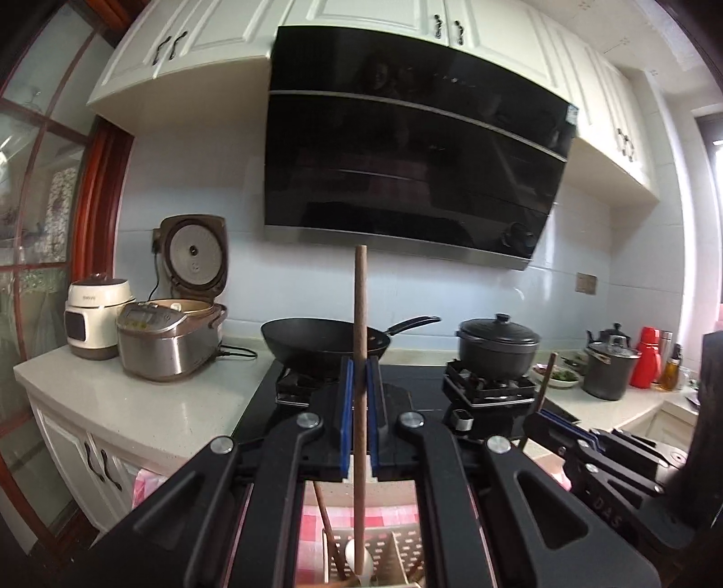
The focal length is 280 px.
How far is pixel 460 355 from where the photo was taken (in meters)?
0.71

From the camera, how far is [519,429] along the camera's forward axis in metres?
0.51

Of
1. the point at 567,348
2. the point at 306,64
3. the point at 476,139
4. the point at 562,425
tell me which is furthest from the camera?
the point at 567,348

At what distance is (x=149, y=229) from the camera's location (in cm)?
82.8

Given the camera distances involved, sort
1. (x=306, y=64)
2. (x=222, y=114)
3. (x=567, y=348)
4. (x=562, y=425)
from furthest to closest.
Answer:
(x=567, y=348) → (x=222, y=114) → (x=306, y=64) → (x=562, y=425)

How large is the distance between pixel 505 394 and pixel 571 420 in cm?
20.7

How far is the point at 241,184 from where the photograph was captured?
0.84 meters

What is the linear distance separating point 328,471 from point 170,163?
1.17 metres

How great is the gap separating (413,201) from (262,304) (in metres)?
0.58

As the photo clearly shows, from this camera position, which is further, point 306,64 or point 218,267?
point 218,267

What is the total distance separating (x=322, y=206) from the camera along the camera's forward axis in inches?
29.30

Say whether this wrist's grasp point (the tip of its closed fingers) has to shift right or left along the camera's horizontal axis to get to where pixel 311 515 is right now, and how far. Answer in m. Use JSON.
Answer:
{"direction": "left", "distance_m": 0.083}

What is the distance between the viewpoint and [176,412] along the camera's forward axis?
0.45 metres

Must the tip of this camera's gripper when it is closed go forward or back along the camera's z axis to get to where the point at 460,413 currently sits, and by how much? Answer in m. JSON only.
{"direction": "forward", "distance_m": 0.389}

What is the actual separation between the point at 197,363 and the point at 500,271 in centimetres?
106.0

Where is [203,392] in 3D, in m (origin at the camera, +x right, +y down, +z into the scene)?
(-0.368, 0.222, 0.552)

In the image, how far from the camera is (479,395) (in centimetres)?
61.4

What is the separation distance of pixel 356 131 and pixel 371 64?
0.19 meters

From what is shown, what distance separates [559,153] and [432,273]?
0.62 m

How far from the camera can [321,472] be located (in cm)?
6.3

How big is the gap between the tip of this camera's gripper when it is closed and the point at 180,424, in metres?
0.49

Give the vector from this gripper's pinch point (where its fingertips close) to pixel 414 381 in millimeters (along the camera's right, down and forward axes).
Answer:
(154, 204, 638)

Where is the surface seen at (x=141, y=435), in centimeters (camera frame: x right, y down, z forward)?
(-39.4, 24.9, 34.0)

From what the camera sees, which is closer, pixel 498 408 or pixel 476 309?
pixel 498 408

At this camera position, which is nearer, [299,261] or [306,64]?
[306,64]

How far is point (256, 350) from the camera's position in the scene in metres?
0.88

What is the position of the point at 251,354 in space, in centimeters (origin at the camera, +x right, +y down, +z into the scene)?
(-34.6, 18.1, 82.9)
